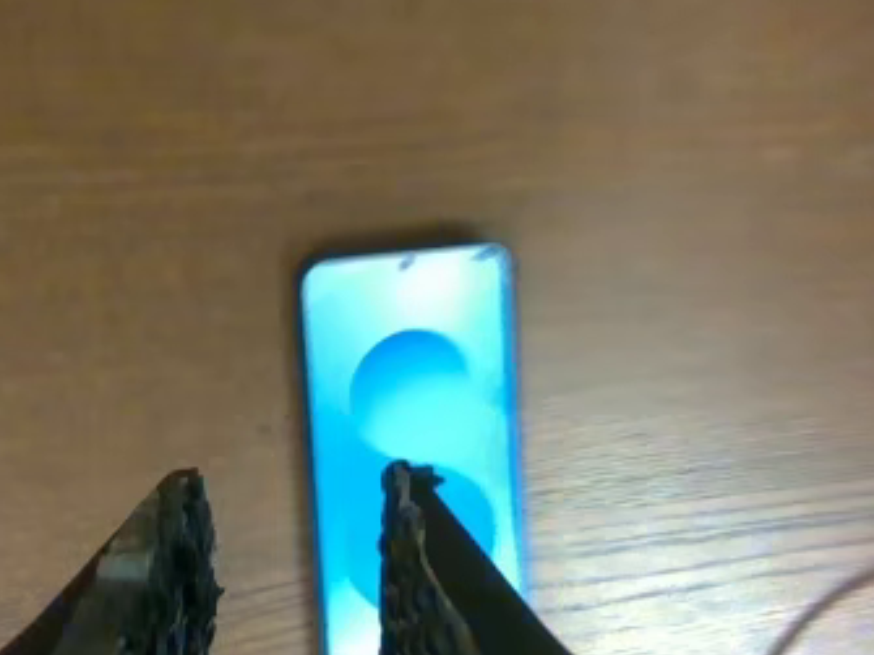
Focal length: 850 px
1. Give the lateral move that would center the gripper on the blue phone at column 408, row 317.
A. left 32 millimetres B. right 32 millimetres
B
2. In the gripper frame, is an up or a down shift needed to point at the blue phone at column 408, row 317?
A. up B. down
B
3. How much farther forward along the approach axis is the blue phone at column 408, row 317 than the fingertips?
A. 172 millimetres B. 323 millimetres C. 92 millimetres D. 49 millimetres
A
